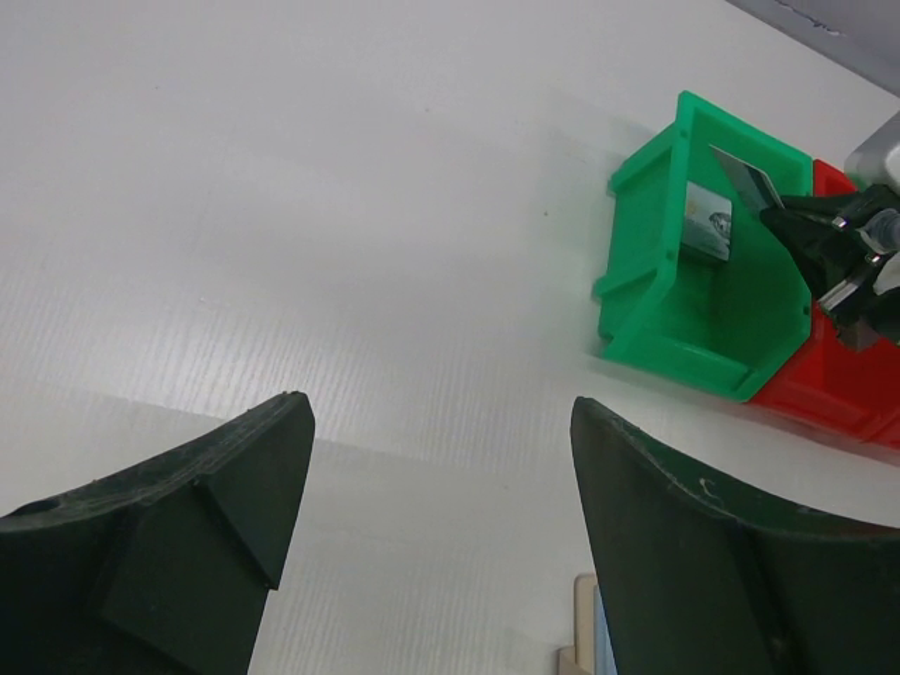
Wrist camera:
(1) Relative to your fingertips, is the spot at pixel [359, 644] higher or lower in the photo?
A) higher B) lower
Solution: B) lower
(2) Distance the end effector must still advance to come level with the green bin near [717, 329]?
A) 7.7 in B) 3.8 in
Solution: A) 7.7 in
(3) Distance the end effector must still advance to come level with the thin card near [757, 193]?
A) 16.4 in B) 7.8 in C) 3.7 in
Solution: B) 7.8 in
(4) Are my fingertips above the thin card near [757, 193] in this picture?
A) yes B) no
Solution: B) no
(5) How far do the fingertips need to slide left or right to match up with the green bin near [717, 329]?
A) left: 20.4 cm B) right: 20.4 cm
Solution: B) right: 20.4 cm
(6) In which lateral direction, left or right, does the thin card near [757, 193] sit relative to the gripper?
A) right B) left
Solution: A) right
